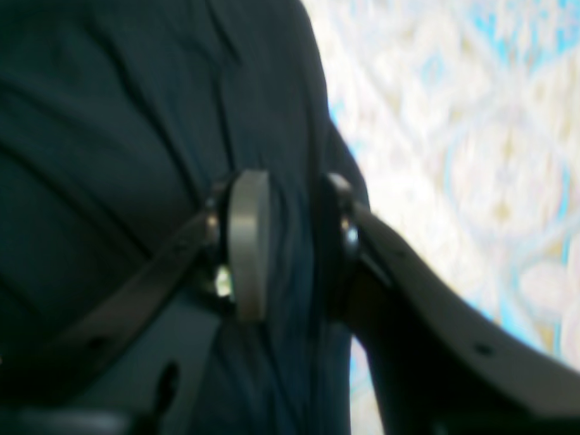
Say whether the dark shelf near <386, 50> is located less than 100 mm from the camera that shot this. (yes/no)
Not visible
How far off is pixel <442, 39> from whoever took this picture (millimeters)? Just the number.
257
Point to the t-shirt.
<71, 149>
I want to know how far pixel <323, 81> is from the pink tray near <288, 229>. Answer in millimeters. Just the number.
Can't see any pink tray
